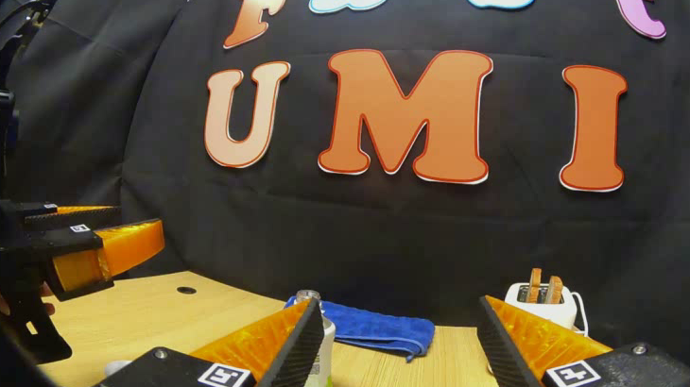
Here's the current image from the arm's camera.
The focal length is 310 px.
Tell me the distance from the viewpoint to the spot at (229, 224). (Unit: mm) Digits only.

701

How far into the scene is the spot at (257, 30), counting from the camera (mm)? Digits only.

699

Estimate the camera's range to the spot at (289, 177). (Unit: mm) Digits only.

634

Give me the range from the camera to the spot at (550, 311). (Unit: mm) Digits only.

314

Compute the depth of the spot at (521, 267) in camera coordinates. (Unit: mm) Digits only.

479

Tell me how far into the scene the spot at (428, 109) sits, measured from the camera. (Unit: mm) Digits only.

519

How far does the spot at (416, 246) lie from the point of view of this shot (mm)? Digits only.

548

